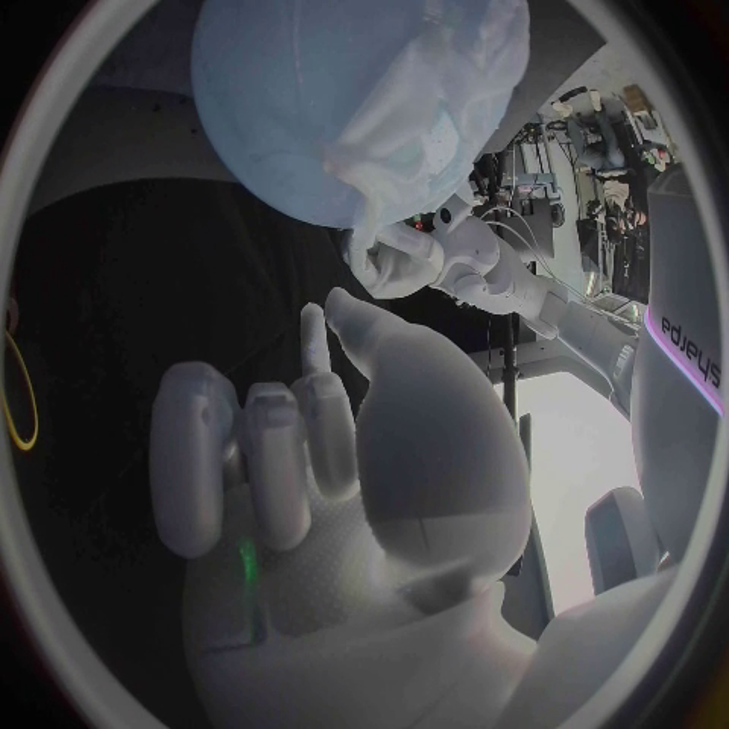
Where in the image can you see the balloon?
(327, 99)

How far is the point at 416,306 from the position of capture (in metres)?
3.03
